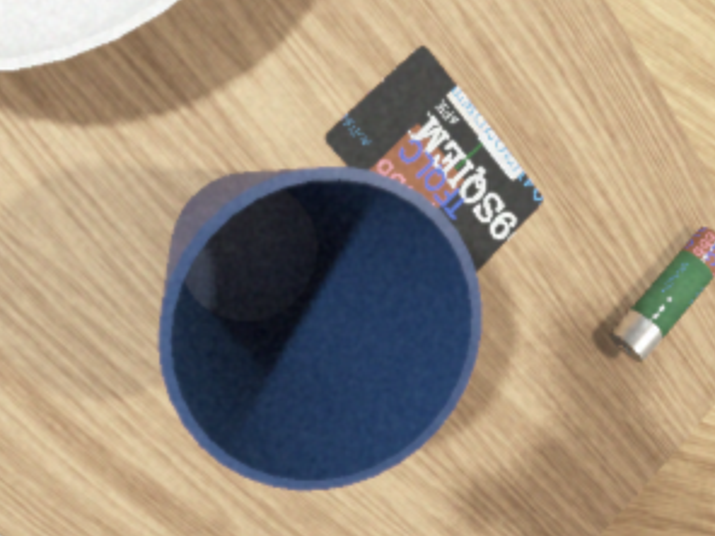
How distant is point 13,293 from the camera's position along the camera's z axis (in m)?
0.27

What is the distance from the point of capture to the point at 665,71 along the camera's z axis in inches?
13.13

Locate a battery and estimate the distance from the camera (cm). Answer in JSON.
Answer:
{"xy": [670, 293], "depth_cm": 33.7}

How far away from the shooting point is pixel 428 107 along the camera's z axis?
29.9 cm

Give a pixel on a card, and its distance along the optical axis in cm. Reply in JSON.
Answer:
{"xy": [438, 153], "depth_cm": 30.5}

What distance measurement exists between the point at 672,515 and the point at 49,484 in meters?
0.32

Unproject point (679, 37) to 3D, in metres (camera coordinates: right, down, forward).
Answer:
(0.147, -0.108, 0.332)

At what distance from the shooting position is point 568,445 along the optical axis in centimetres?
35.9

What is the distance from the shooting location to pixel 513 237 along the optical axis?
0.33 meters

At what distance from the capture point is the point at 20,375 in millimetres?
272

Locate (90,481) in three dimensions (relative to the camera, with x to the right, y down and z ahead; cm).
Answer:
(-10.6, 8.2, 28.9)

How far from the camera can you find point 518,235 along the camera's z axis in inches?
12.80

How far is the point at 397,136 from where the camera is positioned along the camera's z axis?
0.30 meters

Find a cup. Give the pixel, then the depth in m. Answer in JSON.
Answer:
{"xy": [315, 324], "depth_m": 0.275}
